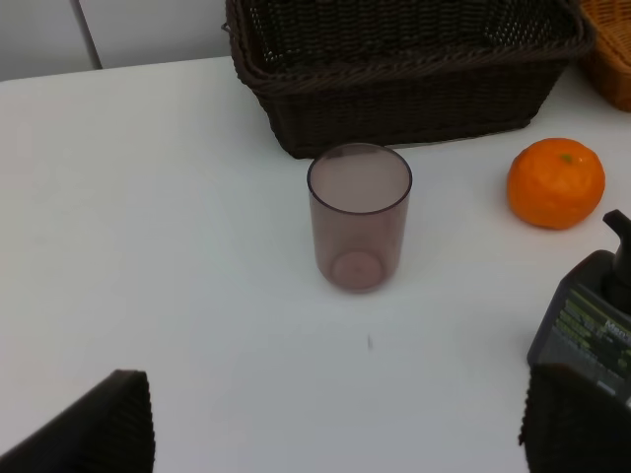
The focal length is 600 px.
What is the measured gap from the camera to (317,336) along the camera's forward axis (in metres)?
0.435

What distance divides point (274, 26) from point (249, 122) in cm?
11.3

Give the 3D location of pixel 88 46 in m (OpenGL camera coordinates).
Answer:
(-0.258, 0.213, -0.688)

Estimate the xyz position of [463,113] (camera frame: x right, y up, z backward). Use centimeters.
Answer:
(13.1, 10.6, -53.4)

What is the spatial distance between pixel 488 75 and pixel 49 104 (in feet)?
1.425

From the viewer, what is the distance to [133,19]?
0.670 metres

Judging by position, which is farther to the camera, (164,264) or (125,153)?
(125,153)

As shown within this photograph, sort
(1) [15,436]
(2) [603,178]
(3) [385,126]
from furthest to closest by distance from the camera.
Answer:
(3) [385,126] > (2) [603,178] > (1) [15,436]

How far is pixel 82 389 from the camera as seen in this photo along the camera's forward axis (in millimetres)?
414

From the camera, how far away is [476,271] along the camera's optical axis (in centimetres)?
46.8

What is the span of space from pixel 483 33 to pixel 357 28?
0.139 metres

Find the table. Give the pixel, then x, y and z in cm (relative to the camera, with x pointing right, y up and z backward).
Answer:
(149, 247), at (-13.7, -1.1, -49.4)

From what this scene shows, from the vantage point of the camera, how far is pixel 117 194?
53.6cm

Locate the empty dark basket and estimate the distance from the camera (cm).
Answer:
(414,99), 50.5 cm

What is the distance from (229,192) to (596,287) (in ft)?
1.026

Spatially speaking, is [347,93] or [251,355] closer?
[251,355]

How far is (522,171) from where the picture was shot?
479 mm

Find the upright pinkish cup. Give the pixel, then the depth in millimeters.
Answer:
(360, 222), 381 millimeters

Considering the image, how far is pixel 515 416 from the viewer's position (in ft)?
1.285

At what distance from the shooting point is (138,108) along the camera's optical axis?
0.614 meters
